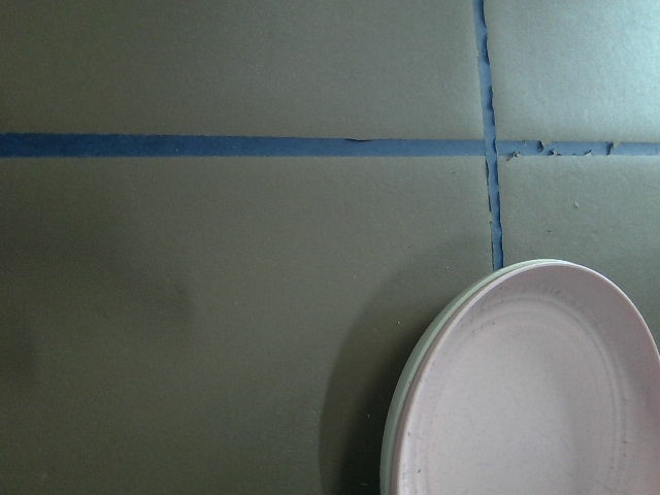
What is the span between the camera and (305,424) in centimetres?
24.7

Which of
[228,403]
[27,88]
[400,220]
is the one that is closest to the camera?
[27,88]

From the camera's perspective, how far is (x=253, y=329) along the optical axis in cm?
23.5

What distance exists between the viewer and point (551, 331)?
12.14 inches

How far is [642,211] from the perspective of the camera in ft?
1.227

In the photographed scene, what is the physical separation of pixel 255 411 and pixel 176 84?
0.523 ft

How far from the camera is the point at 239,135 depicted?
0.232 meters

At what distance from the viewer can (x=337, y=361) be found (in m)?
0.255

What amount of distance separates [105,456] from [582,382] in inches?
11.44

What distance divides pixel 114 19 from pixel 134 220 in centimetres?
8.8

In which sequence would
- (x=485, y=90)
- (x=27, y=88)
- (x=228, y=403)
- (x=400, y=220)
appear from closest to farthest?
(x=27, y=88) < (x=228, y=403) < (x=400, y=220) < (x=485, y=90)

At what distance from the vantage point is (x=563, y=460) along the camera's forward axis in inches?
12.45

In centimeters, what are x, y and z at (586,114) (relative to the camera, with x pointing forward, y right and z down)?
(34.4, 18.4, -9.7)

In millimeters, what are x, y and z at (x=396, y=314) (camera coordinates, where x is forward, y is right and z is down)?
(271, 37, 36)

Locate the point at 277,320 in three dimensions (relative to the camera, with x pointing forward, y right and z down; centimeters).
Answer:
(24.0, -2.6, 3.5)

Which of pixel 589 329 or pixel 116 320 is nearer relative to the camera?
pixel 116 320

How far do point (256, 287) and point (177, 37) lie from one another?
0.398 ft

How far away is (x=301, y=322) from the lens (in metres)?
0.246

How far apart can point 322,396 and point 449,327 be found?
75mm

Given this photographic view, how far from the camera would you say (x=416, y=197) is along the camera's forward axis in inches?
10.94

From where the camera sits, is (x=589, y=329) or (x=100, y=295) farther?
(x=589, y=329)

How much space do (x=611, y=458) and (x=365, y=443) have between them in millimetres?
192

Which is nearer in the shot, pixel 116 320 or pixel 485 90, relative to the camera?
pixel 116 320
